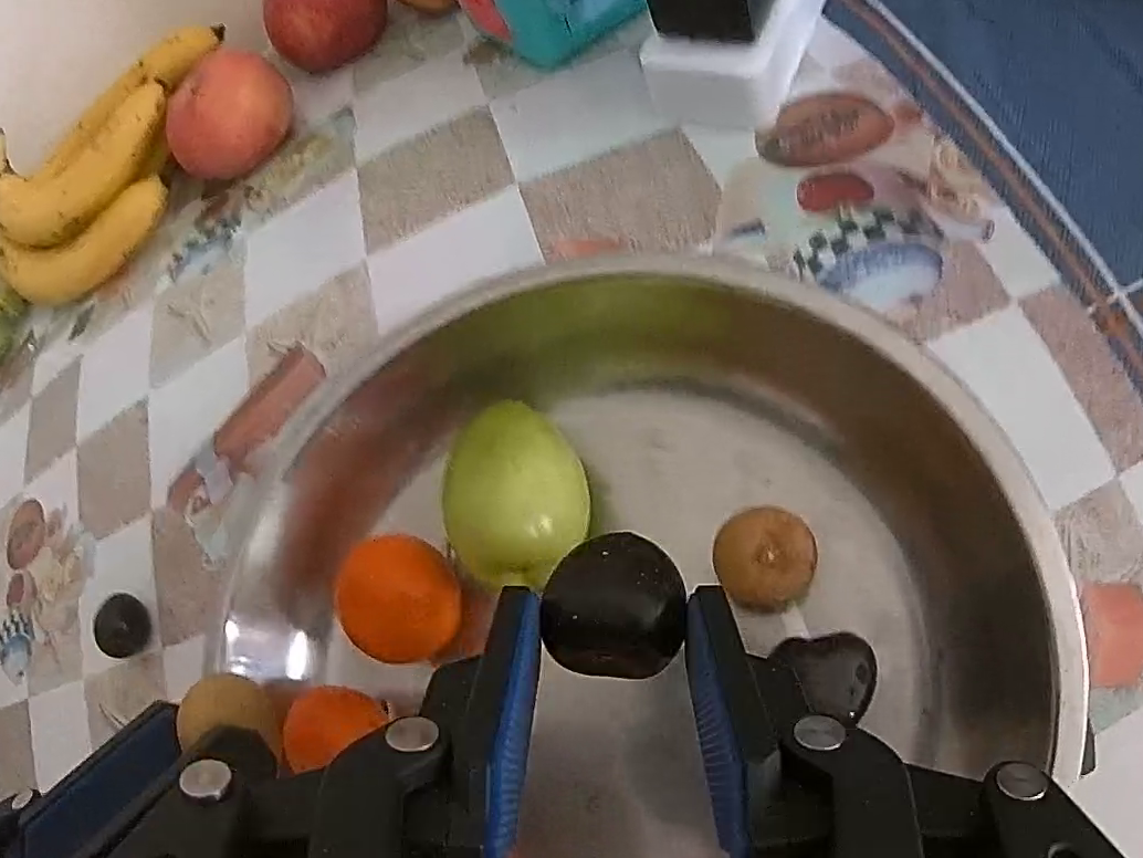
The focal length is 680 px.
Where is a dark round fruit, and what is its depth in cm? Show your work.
Position in the image: (617, 598)
Edges: (612, 533), (612, 677)
Span in pixels = 677 - 533 = 144 px
Real span ~ 2.7 cm
Depth = focal length * real span / span in pixels = 680 * 2.7 / 144 = 12.8 cm
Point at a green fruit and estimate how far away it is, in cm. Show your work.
Position in the image: (512, 483)
Edges: (459, 557), (564, 438)
Span in pixels = sqrt((564 - 459)**2 + (557 - 438)**2) = 159 px
Real span ~ 4.0 cm
Depth = focal length * real span / span in pixels = 680 * 4.0 / 159 = 17.1 cm
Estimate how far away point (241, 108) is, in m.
0.271
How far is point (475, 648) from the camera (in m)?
0.184
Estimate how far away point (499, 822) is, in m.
0.070
